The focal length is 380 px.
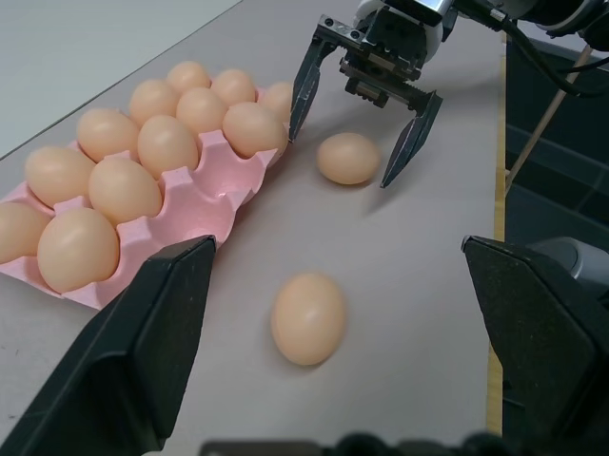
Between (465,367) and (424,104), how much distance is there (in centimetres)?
17.1

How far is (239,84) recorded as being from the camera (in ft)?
1.006

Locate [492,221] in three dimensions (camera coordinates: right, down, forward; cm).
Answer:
(13.6, -0.6, 27.0)

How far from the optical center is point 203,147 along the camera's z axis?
0.258 m

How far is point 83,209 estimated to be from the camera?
8.02 inches

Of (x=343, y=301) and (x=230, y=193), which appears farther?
(x=230, y=193)

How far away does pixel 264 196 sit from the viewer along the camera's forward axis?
10.88 inches

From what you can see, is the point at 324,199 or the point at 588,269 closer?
the point at 324,199

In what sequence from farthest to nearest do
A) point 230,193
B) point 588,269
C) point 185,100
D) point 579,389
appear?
point 588,269
point 185,100
point 230,193
point 579,389

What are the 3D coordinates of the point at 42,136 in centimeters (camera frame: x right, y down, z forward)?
(-21.9, -7.8, 30.8)

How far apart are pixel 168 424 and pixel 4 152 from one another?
323mm

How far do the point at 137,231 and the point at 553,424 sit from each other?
0.658 ft

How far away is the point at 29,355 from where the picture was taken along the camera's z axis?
18.7 centimetres

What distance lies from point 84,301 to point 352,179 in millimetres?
186

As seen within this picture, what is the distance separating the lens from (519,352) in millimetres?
79

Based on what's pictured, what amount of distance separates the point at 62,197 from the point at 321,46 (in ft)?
0.655

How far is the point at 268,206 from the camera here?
0.882 ft

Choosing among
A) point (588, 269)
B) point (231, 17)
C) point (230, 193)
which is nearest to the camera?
point (230, 193)

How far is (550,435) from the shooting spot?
0.068m

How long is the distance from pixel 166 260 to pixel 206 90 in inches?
9.45

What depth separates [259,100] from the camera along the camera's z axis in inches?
12.39

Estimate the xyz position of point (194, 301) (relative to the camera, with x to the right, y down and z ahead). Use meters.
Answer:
(-0.025, 0.016, 0.084)

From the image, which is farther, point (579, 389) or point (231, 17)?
point (231, 17)
